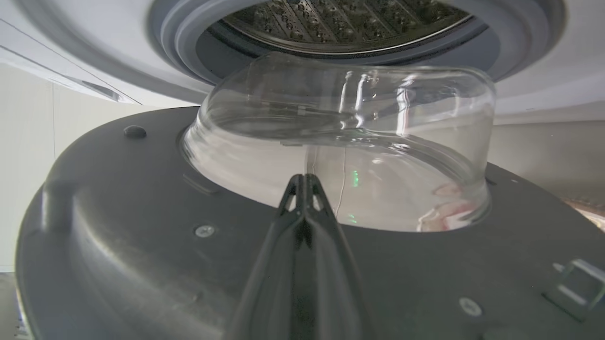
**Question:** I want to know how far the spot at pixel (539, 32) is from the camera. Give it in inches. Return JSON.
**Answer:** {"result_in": 5.9}

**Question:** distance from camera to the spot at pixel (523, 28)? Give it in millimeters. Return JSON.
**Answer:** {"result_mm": 149}

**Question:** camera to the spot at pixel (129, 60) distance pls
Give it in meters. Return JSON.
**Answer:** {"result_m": 0.228}

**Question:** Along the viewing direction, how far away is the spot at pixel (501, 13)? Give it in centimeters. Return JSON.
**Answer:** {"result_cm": 13.5}

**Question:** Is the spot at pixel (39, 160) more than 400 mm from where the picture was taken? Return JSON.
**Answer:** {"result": true}

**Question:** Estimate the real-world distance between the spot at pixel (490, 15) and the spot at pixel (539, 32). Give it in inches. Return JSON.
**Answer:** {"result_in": 2.1}

